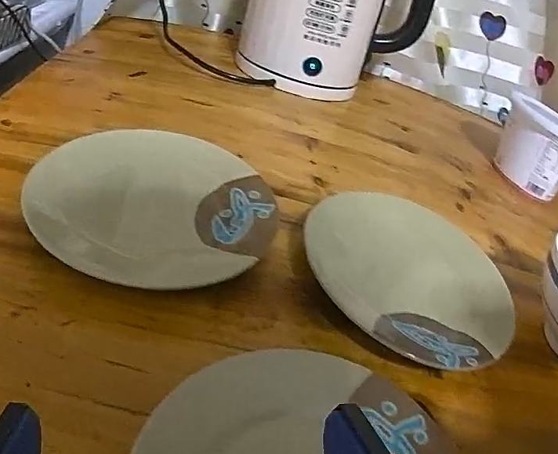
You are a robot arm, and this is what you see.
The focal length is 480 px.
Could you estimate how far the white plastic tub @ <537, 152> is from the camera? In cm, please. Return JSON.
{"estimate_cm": 47.8}
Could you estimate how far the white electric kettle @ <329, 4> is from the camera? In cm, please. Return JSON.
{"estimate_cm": 45.4}
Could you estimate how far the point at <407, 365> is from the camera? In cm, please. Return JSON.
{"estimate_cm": 25.4}
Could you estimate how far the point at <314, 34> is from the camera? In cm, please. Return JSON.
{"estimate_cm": 47.4}
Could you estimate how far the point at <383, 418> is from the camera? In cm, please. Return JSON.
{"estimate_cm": 20.9}
